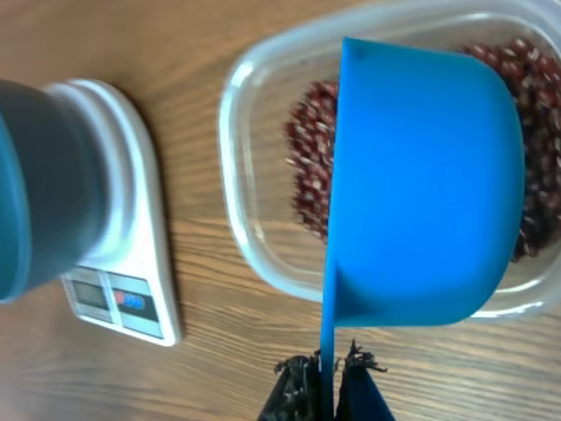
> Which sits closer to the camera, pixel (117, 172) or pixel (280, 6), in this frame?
pixel (280, 6)
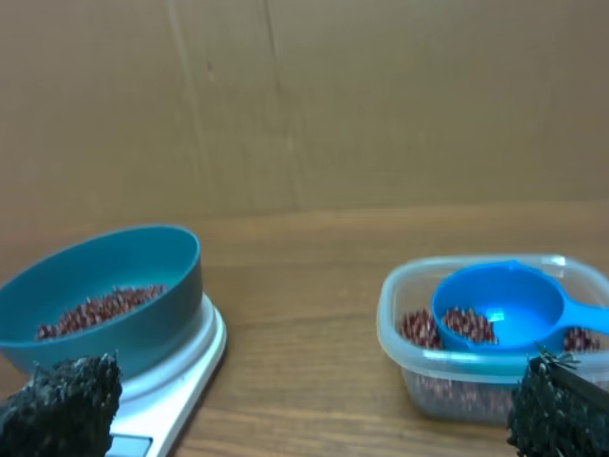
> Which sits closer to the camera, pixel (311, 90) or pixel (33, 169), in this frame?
pixel (311, 90)
